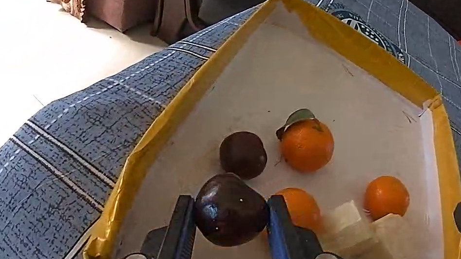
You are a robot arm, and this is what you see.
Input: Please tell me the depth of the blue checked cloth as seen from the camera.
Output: about 13.5 centimetres
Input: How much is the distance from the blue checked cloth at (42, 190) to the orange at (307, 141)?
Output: about 15.9 centimetres
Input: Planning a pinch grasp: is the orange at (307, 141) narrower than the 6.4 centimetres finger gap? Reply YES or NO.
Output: YES
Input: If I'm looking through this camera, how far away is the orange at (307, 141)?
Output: about 18.5 centimetres
